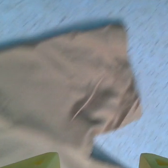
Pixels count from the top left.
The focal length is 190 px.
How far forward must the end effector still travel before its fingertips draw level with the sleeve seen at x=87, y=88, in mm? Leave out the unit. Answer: 139
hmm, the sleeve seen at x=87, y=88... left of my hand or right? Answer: left
